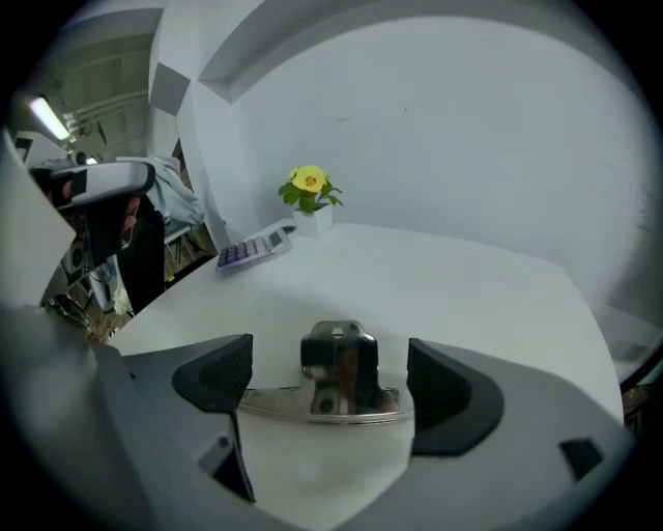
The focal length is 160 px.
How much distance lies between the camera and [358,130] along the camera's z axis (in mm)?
359

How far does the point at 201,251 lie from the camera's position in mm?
2145

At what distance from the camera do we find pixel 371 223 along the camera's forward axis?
0.498 m

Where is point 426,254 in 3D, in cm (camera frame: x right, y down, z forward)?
(17.2, -1.2, 26.4)

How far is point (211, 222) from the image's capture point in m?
0.755

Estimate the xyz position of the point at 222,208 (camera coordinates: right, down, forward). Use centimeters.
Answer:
(-54.3, -25.5, 65.2)

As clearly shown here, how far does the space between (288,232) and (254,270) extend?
160mm

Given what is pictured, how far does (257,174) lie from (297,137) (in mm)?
314

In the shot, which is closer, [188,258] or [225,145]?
[225,145]

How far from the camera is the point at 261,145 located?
1.809 ft

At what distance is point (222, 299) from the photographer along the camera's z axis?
222mm

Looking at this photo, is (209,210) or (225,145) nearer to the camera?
(225,145)

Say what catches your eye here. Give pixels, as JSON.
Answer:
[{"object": "metal clip", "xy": [337, 383]}]

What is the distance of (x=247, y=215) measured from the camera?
0.770 meters

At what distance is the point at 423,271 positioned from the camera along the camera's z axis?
23.0 cm

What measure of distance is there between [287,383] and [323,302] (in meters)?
0.106

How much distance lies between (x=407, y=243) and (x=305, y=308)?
0.779ft

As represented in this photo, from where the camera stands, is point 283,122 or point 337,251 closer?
point 337,251
